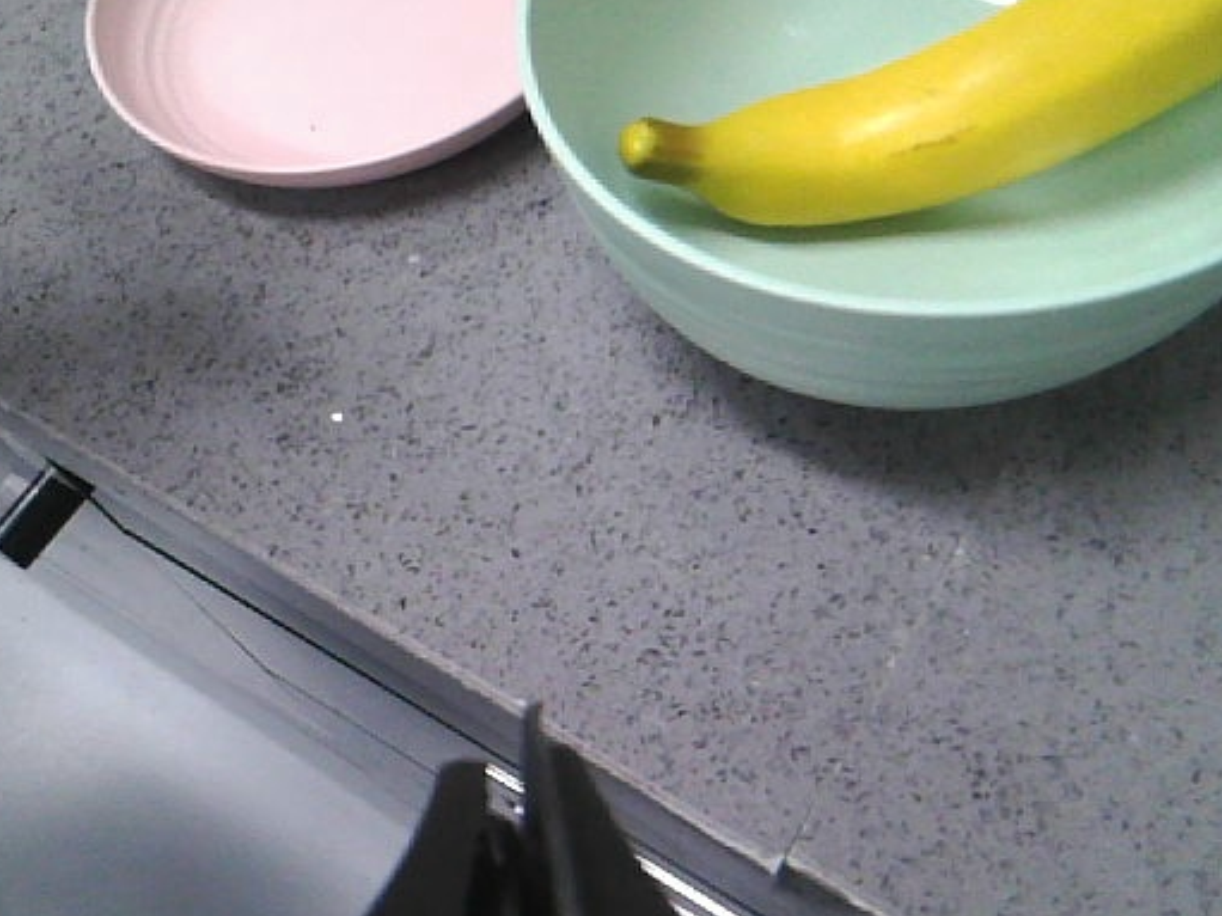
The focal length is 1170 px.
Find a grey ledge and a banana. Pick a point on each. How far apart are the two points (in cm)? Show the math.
Grey ledge: at (94, 768), depth ≈ 127.5 cm
Banana: at (929, 127), depth ≈ 30.5 cm
Offset in the image plane ≈ 65.2 cm
Depth offset = 127.5 − 30.5 = 97.0 cm
Straight-line distance = √(offset in the image plane² + depth offset²) = √(65.2² + 97.0²) = 116.9 cm
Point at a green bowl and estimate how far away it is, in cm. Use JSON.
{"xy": [883, 314], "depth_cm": 22.9}
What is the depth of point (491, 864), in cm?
9.2
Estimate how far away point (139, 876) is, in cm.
121.4
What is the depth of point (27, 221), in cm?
42.3
